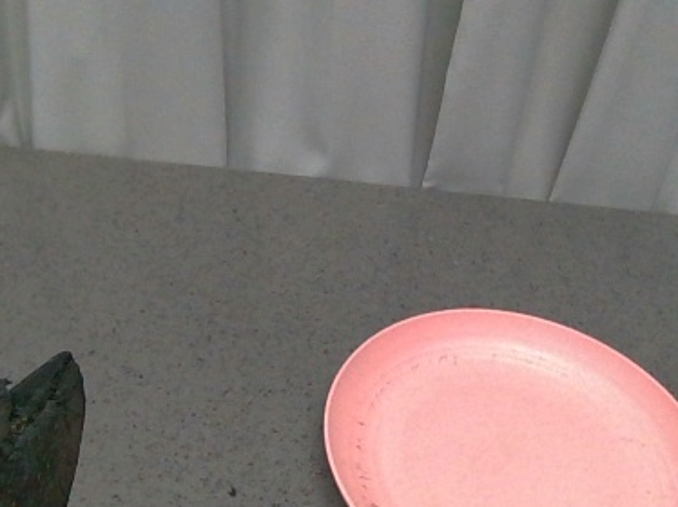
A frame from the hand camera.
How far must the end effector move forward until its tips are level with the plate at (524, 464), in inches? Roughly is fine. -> Looks like 9 inches.
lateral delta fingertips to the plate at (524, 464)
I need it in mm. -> Estimate: 120 millimeters to the right.
